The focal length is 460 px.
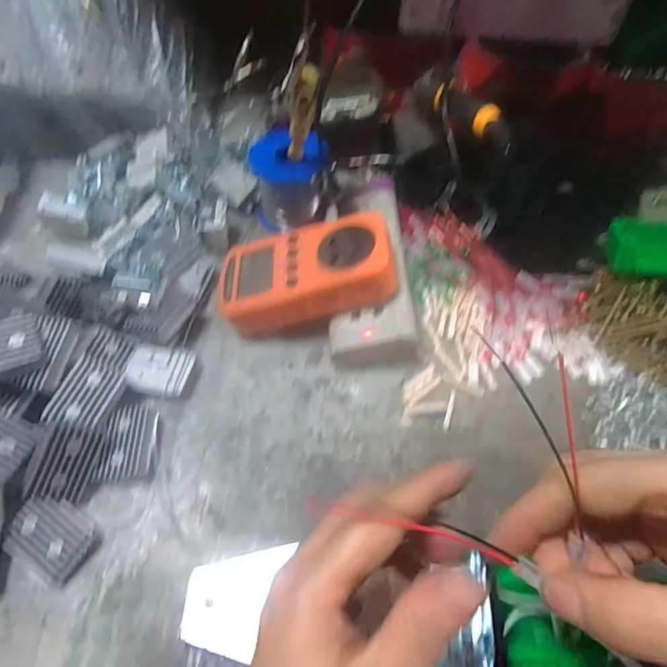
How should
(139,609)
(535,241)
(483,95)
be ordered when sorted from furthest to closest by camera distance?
1. (483,95)
2. (535,241)
3. (139,609)

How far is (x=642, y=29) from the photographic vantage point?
18.11 inches

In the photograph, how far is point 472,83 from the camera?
431 mm

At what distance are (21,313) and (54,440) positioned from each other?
0.310 feet

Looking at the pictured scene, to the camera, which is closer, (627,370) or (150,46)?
(627,370)

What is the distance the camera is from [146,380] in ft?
1.07

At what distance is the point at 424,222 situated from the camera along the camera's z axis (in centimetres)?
39.6

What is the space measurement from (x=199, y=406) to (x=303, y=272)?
0.390ft

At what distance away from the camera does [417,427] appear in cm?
31.5

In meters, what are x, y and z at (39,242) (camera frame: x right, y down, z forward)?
(-0.265, -0.082, 0.416)

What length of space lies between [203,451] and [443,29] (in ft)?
1.40

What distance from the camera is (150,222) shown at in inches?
15.11

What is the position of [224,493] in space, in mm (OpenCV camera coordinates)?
(-69, 101, 292)

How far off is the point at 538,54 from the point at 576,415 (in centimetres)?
34.8

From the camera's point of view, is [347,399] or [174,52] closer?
[347,399]

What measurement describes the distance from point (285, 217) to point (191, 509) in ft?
0.85

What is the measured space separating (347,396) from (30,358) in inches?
7.89

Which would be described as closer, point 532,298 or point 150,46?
point 532,298

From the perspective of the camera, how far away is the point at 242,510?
0.937 ft

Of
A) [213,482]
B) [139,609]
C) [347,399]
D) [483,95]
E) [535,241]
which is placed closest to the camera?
[139,609]

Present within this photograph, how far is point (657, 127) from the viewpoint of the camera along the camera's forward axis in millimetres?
474

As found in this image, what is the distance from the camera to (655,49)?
46.5cm

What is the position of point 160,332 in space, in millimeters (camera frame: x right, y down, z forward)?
(-121, -1, 324)
